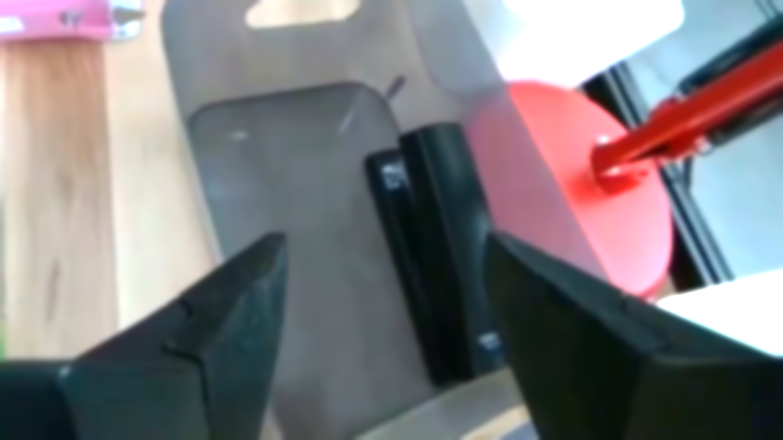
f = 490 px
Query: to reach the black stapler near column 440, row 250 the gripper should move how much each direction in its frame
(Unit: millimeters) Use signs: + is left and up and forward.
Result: -32, -58, 99
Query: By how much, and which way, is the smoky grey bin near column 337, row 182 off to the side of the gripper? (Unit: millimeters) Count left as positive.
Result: 16
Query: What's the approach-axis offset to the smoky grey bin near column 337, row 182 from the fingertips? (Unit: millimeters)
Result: 151
